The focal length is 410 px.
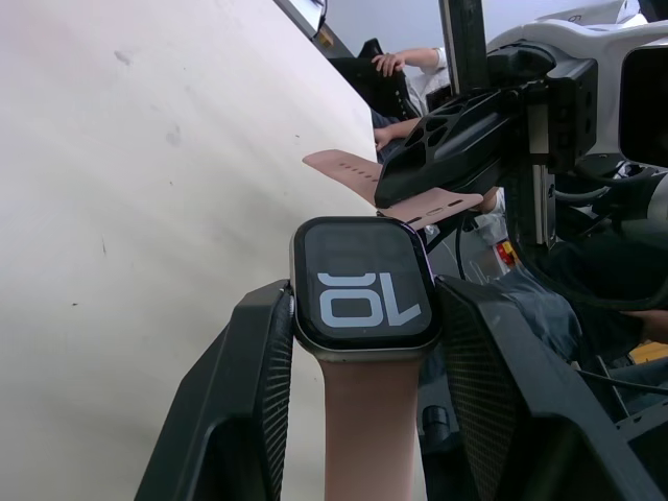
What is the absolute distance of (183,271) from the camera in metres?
0.195

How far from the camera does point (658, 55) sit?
14.4cm

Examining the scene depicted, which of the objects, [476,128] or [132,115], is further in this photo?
[132,115]

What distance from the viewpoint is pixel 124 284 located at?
0.550 ft

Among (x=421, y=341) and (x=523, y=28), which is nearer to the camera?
(x=421, y=341)

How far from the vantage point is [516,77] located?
16.9cm

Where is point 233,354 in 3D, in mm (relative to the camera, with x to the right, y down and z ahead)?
(-16, 17, 67)

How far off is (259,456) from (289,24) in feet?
2.013

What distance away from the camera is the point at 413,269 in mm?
102

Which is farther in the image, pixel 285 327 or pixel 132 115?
pixel 132 115

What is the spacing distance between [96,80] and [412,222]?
0.200 metres

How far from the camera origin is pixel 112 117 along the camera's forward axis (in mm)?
216

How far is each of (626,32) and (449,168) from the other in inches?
4.05

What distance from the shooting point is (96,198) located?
0.180 m

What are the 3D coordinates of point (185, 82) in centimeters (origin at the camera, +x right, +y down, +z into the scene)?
(-10.5, -11.8, 28.9)

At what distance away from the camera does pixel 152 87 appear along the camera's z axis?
0.846ft

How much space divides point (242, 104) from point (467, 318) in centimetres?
30.7

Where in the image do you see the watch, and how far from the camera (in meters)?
(362, 287), 0.097 meters
